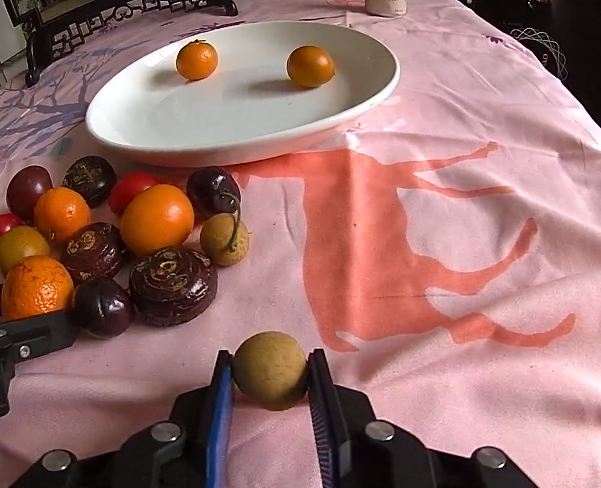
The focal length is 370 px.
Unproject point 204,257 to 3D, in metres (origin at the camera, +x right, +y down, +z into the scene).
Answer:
(-0.044, 0.006, 0.167)

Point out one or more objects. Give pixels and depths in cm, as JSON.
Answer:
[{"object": "small tan longan", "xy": [270, 369], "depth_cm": 10.8}]

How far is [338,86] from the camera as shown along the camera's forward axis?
0.290 m

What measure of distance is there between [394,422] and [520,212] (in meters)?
0.139

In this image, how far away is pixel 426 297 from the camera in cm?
16.1

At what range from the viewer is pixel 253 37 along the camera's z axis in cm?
35.5

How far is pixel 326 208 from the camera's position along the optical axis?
203 mm

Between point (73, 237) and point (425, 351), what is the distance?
0.187 metres

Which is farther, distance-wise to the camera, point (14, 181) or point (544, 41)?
point (544, 41)

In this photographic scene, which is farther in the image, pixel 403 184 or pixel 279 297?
pixel 403 184

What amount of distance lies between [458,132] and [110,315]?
0.249 metres

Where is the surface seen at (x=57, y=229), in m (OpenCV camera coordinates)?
(-0.139, -0.011, 0.181)

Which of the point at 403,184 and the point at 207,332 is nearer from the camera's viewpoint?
the point at 207,332

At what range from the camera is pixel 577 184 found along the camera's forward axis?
0.202 meters

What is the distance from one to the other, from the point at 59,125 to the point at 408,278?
372 mm

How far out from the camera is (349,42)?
1.033 ft

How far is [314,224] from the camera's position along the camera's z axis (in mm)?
197

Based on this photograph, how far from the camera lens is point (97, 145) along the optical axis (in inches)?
10.98
